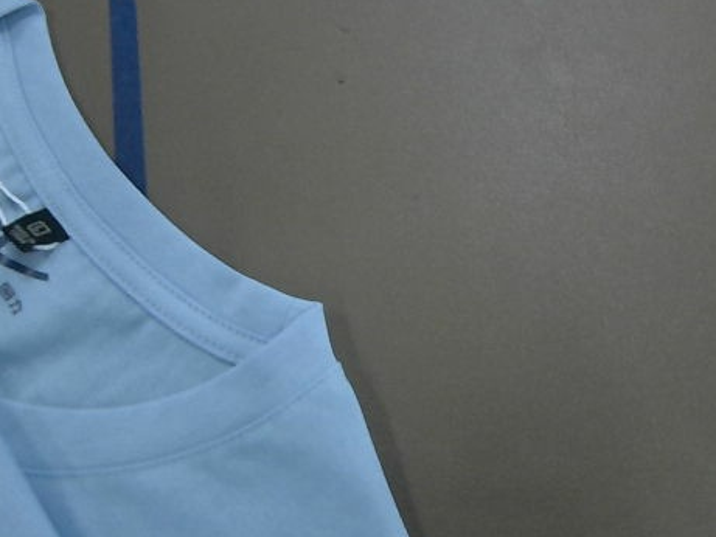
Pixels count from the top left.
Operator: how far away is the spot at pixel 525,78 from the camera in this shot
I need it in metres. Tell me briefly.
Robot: Roughly 0.237 metres from the viewpoint.
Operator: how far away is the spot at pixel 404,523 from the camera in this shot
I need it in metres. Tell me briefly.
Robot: Roughly 0.198 metres from the viewpoint.
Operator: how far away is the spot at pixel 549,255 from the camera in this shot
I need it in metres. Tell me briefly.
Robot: Roughly 0.216 metres from the viewpoint.
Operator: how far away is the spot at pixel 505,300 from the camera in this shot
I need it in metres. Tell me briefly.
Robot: Roughly 0.213 metres from the viewpoint.
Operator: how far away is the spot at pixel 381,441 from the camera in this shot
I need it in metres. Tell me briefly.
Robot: Roughly 0.205 metres from the viewpoint.
